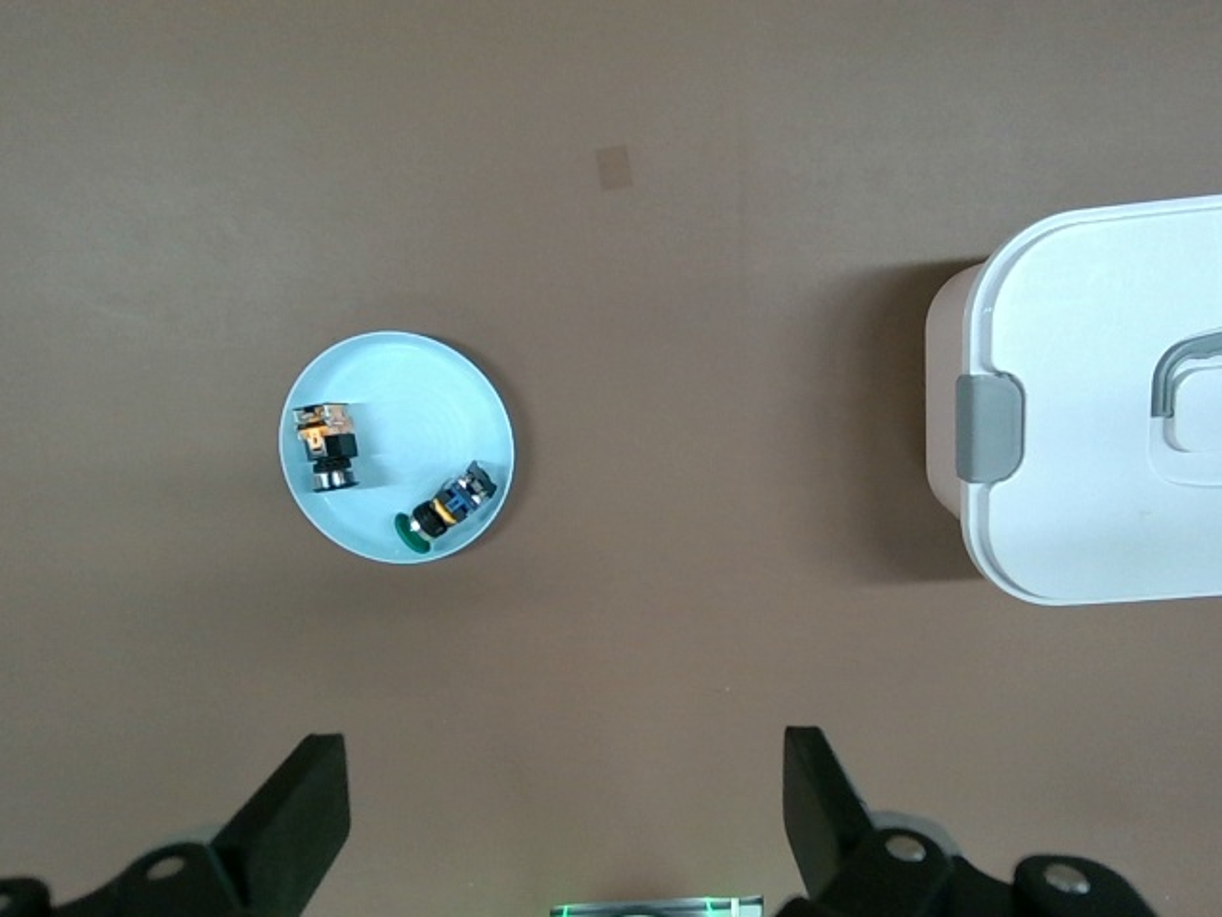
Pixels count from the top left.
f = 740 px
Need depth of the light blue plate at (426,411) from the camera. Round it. 59 cm
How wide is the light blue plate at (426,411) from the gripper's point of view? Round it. 19 cm
